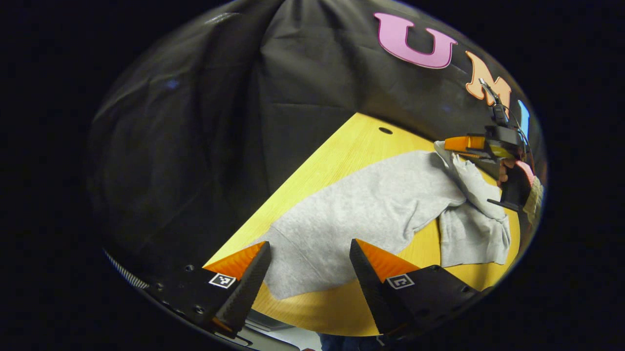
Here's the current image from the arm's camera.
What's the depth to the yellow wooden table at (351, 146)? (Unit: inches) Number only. 13.8
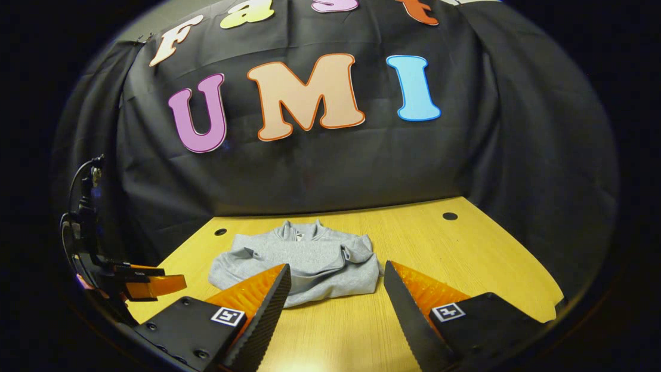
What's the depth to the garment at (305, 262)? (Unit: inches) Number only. 16.4
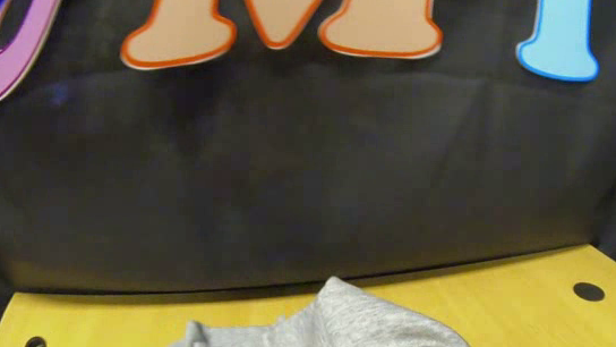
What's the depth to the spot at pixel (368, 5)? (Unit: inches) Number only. 13.0
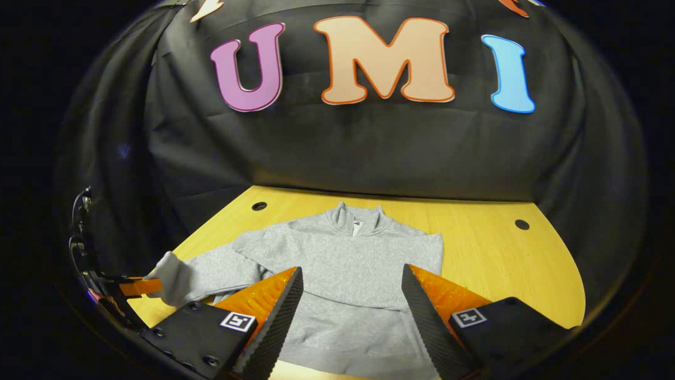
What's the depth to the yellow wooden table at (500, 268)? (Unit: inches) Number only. 11.5
